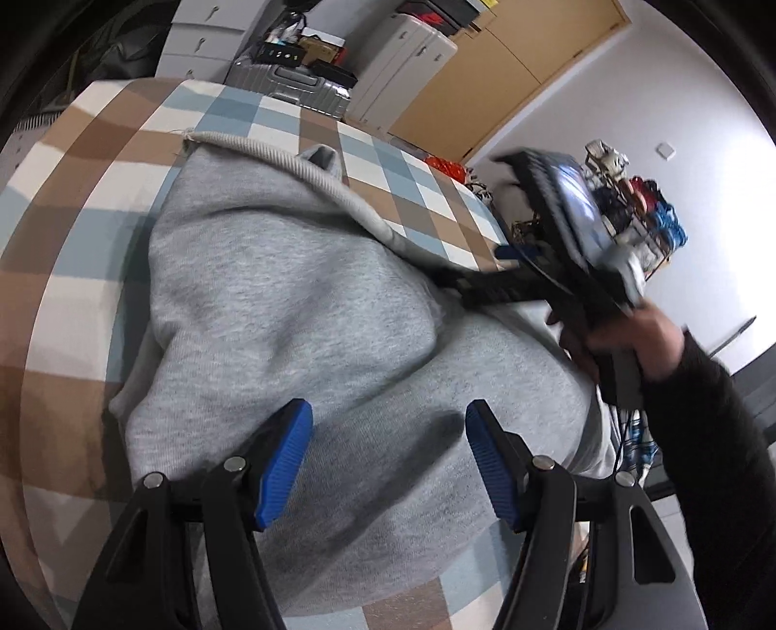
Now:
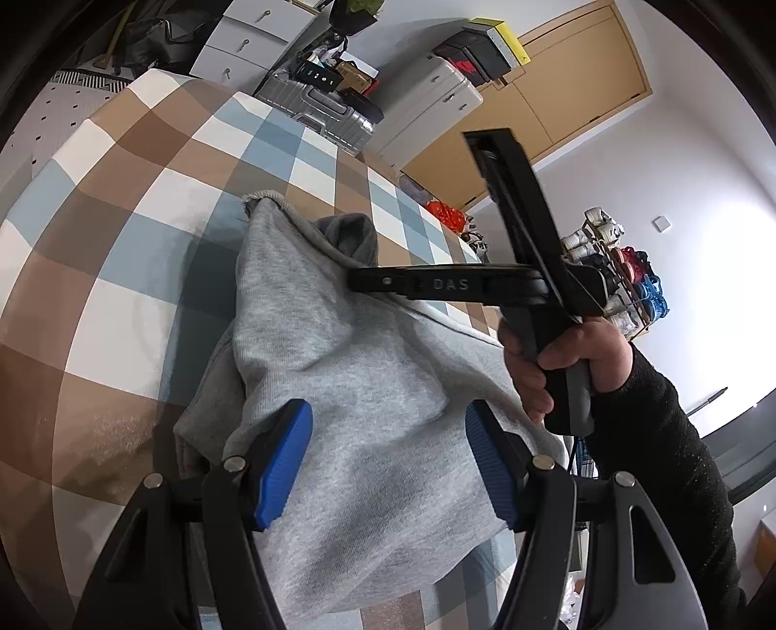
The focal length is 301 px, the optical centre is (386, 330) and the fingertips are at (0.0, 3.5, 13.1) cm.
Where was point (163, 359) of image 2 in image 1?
[110, 338]
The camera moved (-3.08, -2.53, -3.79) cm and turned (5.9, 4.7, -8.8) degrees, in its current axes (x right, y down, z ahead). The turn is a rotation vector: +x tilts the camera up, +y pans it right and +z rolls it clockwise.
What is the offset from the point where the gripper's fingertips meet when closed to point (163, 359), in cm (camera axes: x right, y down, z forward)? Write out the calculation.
Same point in image 1: (110, 338)
Lens distortion: too large to triangulate
Estimated depth ≈ 13.2 cm
Right of the camera ≈ -12.3 cm
Down from the camera ≈ 1.6 cm
Offset = (right, down, depth) - fingertips = (-12.3, 1.6, 13.2) - (0.0, 3.5, 13.1) = (-12.3, -1.9, 0.1) cm
Between the fingers? no
